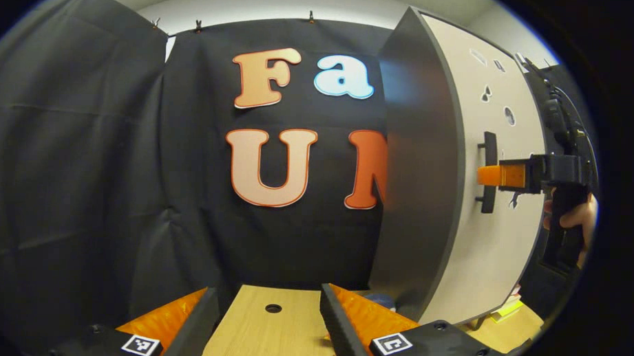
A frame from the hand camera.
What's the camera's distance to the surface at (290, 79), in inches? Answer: 31.2 in
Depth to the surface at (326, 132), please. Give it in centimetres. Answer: 78.9 cm
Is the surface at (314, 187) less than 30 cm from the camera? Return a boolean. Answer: false
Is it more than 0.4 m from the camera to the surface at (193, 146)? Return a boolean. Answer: true
